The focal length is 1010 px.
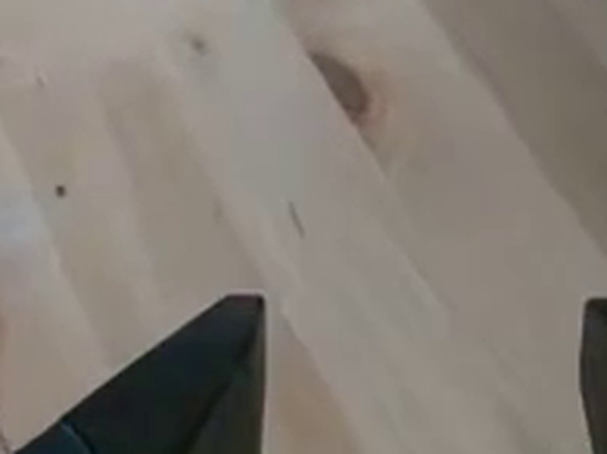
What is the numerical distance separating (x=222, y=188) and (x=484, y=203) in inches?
2.79

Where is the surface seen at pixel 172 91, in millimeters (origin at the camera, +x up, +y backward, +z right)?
(37, -274, -36)

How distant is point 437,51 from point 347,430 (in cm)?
12.3

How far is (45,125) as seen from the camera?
0.262 meters

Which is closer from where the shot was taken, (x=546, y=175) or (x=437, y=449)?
(x=437, y=449)

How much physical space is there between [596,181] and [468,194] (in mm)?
39

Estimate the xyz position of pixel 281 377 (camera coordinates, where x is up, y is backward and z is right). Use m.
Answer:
(-0.035, -0.236, -0.005)

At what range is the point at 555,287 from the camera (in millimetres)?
261

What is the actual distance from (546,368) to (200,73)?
0.400 ft

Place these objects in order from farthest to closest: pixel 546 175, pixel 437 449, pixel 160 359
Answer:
pixel 546 175
pixel 437 449
pixel 160 359

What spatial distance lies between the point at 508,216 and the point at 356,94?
5.5cm

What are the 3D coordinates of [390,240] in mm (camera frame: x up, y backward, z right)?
(-3, -260, 23)

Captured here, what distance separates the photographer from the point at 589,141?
289 mm

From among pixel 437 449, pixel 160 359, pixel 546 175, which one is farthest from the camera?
pixel 546 175

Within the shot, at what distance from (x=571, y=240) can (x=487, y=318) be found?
0.118 feet

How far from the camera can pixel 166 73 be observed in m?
0.277

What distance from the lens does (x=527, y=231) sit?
26.9 cm

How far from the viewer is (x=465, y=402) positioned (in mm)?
240

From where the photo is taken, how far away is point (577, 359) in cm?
25.1

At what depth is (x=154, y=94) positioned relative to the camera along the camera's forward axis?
0.273 meters

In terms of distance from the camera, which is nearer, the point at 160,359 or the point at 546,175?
the point at 160,359

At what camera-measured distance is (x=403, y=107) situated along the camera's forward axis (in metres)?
0.285
